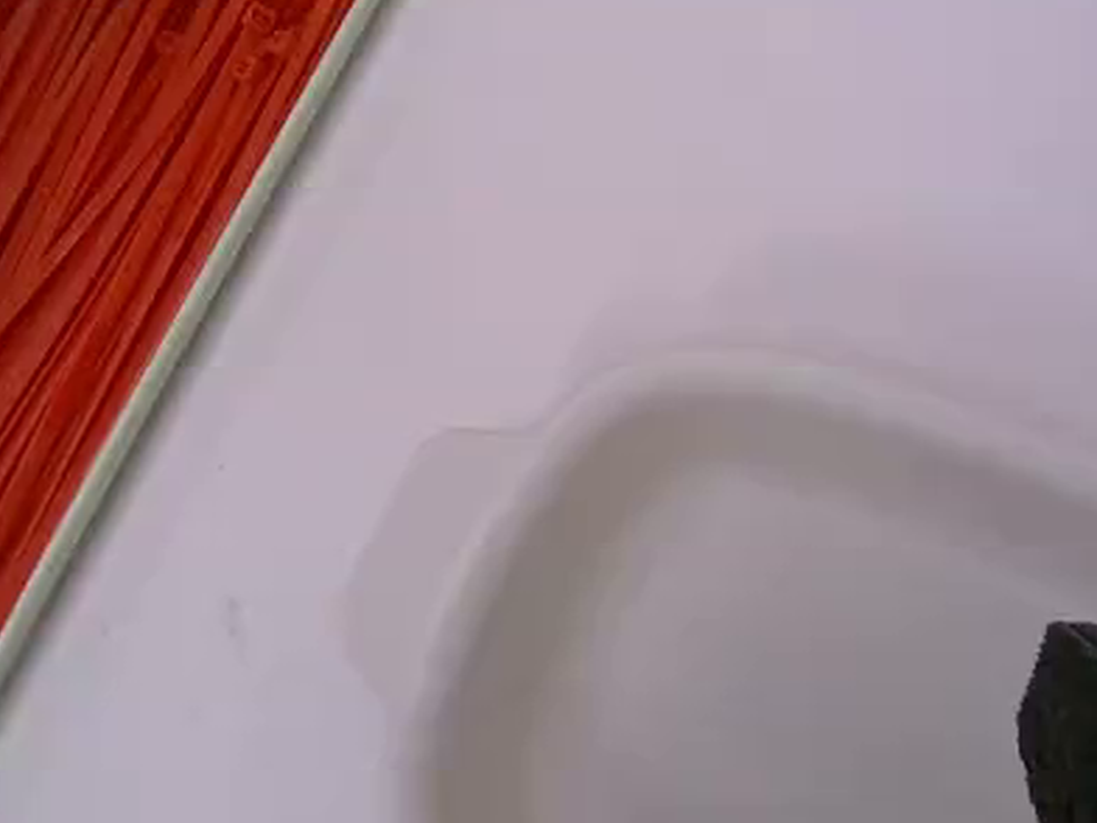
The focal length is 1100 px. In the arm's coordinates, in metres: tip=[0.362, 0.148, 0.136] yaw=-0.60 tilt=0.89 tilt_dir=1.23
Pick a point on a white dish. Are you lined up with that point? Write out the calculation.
White dish: at (779, 387)
Going straight down, the gripper lands at: (745, 722)
Offset right in the picture ≈ 0.017 m
Offset up in the picture ≈ 0.066 m
Picture right, in the arm's axes = (cos(yaw), sin(yaw)) = (cos(-0.60), sin(-0.60)) = (0.825, -0.565)
Picture up, in the arm's axes = (-sin(yaw), cos(yaw)) = (0.565, 0.825)
Move = offset right × picture right + offset up × picture up = 0.017 × (0.825, -0.565) + 0.066 × (0.565, 0.825) = (0.051, 0.045) m
New position = tip + move = (0.362, 0.148) + (0.051, 0.045) = (0.413, 0.193) m
Distance to move = √(0.051² + 0.045²) = 0.068 m
Lined up (within 0.02 m)? 0.068 ≥ 0.02, so no
